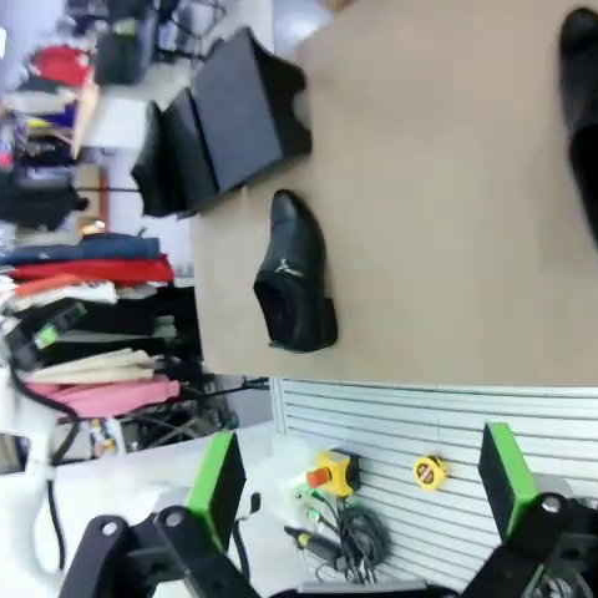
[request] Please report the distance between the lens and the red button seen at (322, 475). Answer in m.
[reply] Depth: 0.866 meters.
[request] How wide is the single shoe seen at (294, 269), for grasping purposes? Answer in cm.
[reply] About 10.8 centimeters, judging by the image.
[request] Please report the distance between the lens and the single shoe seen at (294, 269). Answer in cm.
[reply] Somewhere near 66.2 centimeters.
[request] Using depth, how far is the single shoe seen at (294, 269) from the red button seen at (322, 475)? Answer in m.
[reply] That's roughly 0.443 meters.
